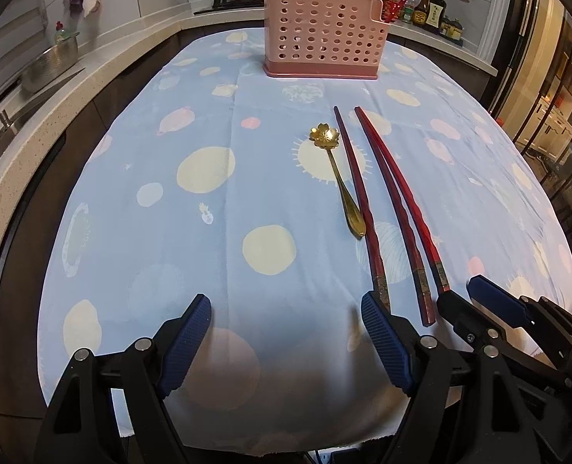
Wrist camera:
### With the chopsticks at pixel (x=419, y=277) as zero, what's the depth of the spot at (x=189, y=95)?
117 millimetres

### Distance of the holder at pixel (x=322, y=32) from the lens?
236 millimetres

### What is the distance between the camera and the spot at (x=471, y=297)?
135 millimetres

### How far does the camera sit from the spot at (x=411, y=265)?
148 millimetres

### The spot at (x=332, y=347) and the spot at (x=374, y=56): which one is nearer to the camera?
the spot at (x=332, y=347)

### The spot at (x=337, y=338) vs the spot at (x=376, y=150): is the first one nearer the camera?
yes

### Estimate the real-world distance between the spot at (x=332, y=347) and the holder at pixel (x=322, y=32).
355 millimetres

